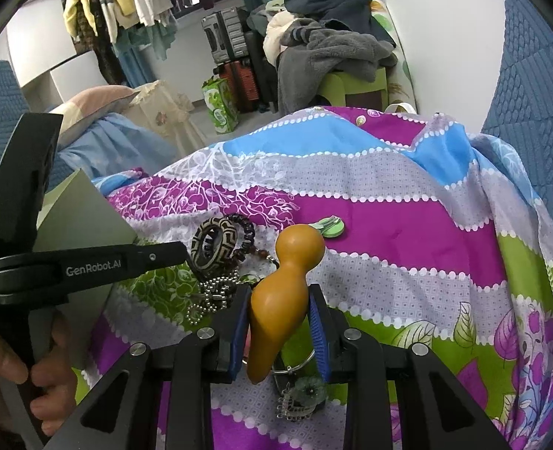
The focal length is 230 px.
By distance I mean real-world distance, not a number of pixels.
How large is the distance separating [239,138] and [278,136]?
6.9 cm

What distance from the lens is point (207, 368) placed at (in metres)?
0.06

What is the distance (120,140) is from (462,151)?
27.94 inches

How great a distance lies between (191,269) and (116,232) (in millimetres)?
106

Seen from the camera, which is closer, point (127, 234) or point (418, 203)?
point (418, 203)

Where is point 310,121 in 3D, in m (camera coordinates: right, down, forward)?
(0.044, -0.133, 0.270)

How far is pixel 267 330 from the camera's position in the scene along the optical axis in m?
0.09

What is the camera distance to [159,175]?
0.26 m

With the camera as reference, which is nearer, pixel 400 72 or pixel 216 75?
pixel 400 72

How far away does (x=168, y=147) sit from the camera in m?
0.61

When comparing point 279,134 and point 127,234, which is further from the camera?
point 279,134

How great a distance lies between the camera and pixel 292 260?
11.5 cm

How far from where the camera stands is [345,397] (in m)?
0.11

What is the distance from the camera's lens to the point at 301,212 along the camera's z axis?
8.33 inches

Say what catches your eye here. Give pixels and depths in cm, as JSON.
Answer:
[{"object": "striped bedspread", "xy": [408, 225], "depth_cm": 17.0}, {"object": "green flower charm", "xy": [308, 389], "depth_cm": 10.8}]

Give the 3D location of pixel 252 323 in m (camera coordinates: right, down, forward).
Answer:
(-0.011, 0.045, 0.097)

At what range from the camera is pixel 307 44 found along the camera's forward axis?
0.47 metres

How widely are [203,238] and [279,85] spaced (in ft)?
2.24
